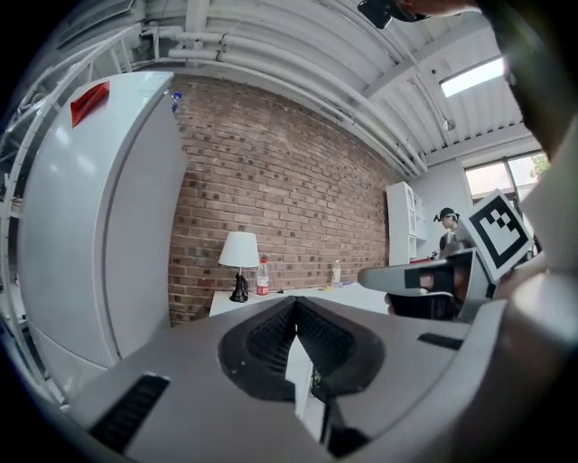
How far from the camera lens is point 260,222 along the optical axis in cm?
88.1

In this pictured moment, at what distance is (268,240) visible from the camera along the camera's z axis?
35.24 inches

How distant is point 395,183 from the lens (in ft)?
6.065

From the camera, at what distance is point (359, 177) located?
1396 millimetres

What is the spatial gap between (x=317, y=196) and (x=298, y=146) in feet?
1.559

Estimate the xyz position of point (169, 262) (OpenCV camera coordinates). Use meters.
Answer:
(-0.695, 0.187, 0.625)

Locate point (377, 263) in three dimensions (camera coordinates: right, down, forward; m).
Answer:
(1.012, 0.388, 1.410)

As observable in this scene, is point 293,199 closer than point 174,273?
No

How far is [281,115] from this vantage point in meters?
1.023

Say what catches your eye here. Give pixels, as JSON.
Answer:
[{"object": "desk", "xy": [271, 297]}]

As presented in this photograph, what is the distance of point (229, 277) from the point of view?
77.0cm

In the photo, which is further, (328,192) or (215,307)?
(328,192)

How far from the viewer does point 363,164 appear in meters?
1.467

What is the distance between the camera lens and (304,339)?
90 mm

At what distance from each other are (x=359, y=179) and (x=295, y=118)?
36.68 inches

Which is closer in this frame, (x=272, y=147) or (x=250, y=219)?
(x=250, y=219)

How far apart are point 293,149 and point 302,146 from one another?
10.7 cm

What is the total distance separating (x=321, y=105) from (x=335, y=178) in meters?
0.915
